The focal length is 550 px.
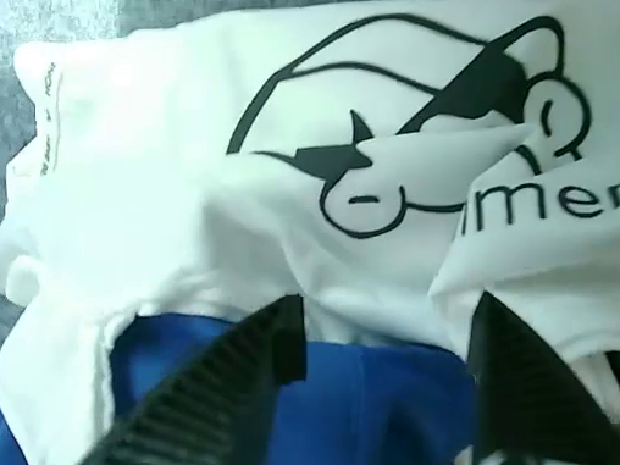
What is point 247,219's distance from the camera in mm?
171

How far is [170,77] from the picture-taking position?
20.6 cm

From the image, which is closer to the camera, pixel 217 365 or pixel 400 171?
pixel 217 365

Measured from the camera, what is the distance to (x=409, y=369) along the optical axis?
0.170 meters

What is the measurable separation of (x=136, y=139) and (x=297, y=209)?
70 millimetres

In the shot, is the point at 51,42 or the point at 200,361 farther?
the point at 51,42

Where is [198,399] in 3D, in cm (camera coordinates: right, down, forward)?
(-1.9, 2.9, 9.8)

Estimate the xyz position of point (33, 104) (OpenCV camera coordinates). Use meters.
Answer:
(-0.121, -0.056, 0.247)

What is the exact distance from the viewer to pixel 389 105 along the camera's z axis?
18.0 cm

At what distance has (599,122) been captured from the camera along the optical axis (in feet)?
0.554

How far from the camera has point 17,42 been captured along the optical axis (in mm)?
242

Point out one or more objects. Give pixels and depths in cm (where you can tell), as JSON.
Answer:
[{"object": "white shirt", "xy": [313, 169], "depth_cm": 17.6}, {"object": "bright blue shirt", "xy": [358, 414]}]

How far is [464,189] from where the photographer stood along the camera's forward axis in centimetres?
17.2

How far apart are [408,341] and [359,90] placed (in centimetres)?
8.4

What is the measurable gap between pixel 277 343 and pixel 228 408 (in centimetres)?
2.5

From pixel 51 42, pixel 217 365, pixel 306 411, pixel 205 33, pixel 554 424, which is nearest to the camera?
pixel 554 424

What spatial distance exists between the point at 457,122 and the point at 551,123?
0.029 m

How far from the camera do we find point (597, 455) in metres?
0.080
